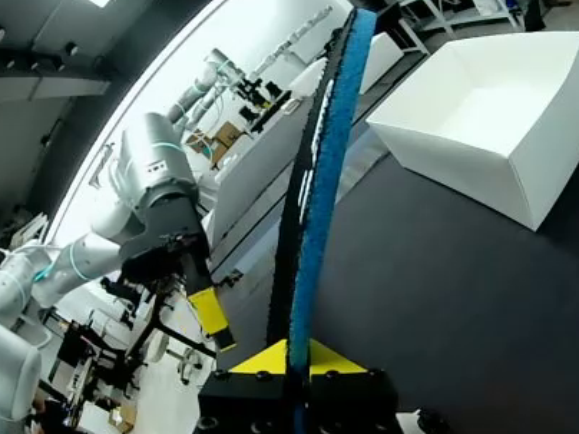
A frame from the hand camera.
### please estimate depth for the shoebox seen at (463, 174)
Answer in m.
~0.386 m

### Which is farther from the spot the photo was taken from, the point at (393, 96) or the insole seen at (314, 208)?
The point at (393, 96)

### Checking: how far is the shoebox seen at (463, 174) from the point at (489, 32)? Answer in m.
~3.297 m

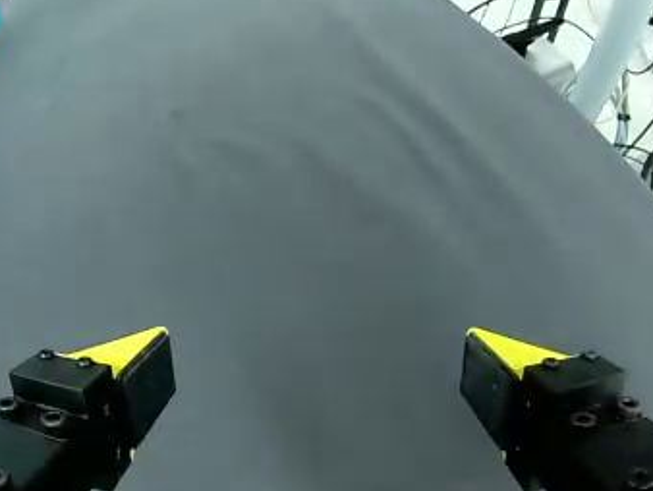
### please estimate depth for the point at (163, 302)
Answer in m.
~0.284 m

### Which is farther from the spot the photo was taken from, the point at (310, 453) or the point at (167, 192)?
The point at (167, 192)

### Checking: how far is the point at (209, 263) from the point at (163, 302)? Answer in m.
~0.046 m

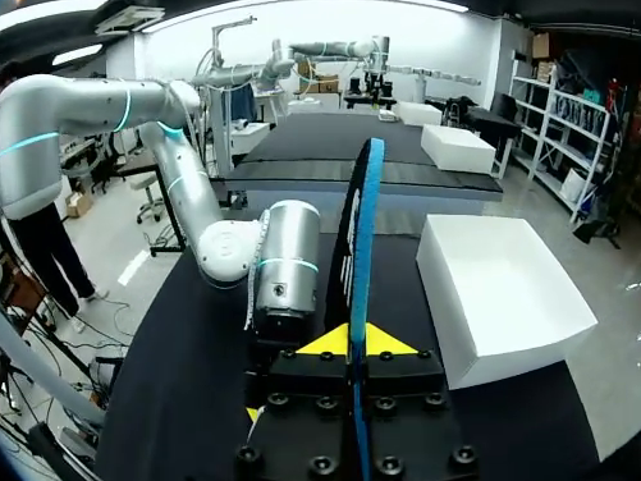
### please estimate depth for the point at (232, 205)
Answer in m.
~1.771 m

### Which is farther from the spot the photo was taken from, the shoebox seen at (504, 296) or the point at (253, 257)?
The shoebox seen at (504, 296)

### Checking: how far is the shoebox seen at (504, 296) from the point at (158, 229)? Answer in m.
~2.591 m

